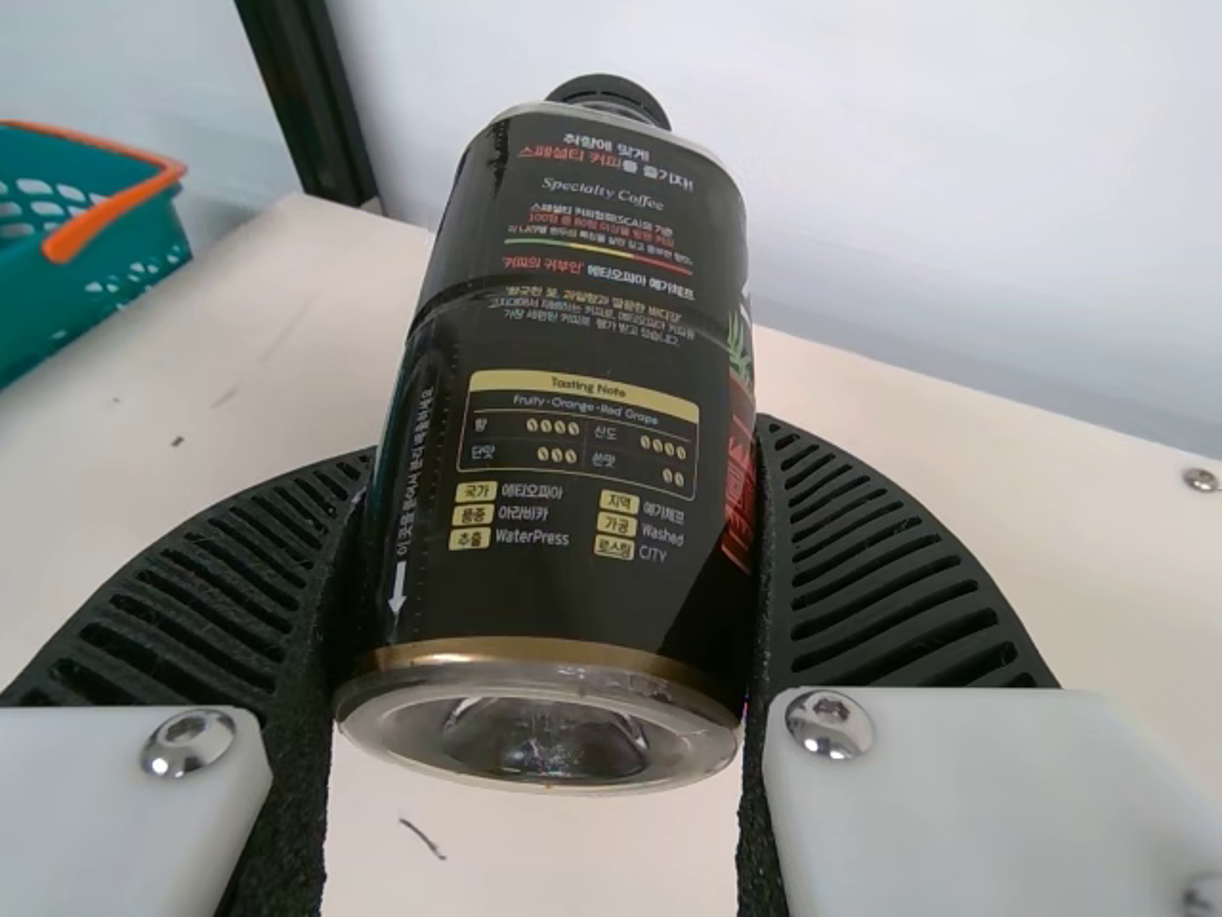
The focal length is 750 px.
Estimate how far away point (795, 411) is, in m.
0.397
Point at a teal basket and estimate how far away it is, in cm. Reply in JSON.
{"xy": [90, 230], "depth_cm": 44.3}
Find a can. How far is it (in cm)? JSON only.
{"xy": [558, 600], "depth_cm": 8.6}
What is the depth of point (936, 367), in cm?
45.8
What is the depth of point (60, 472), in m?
0.394
